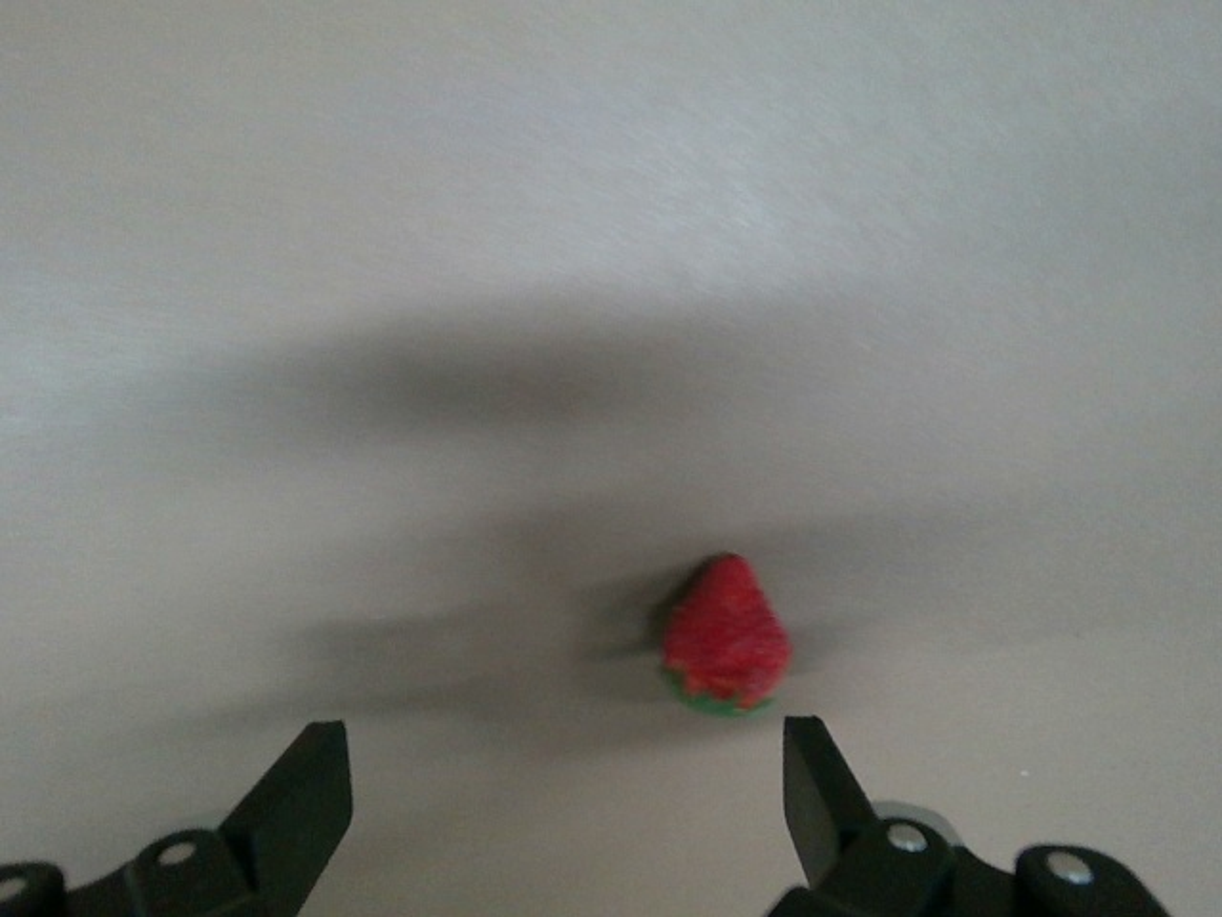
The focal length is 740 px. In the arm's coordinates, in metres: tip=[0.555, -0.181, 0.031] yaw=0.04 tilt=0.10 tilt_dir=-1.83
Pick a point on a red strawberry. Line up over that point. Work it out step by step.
Red strawberry: at (728, 648)
Where the gripper would land: (577, 658)
Error right in the image ≈ 0.038 m
Error up in the image ≈ 0.013 m
Image right, in the arm's axes = (cos(yaw), sin(yaw)) = (cos(0.04), sin(0.04)) = (0.999, 0.040)
Image up, in the arm's axes = (-sin(yaw), cos(yaw)) = (-0.040, 0.999)
Move = error right × image right + error up × image up = 0.038 × (0.999, 0.040) + 0.013 × (-0.040, 0.999) = (0.037, 0.015) m
Target = tip + move = (0.555, -0.181) + (0.037, 0.015) = (0.592, -0.166) m
Distance to move = √(0.037² + 0.015²) = 0.040 m
Already lined up (within 0.02 m)? 0.040 ≥ 0.02, so no
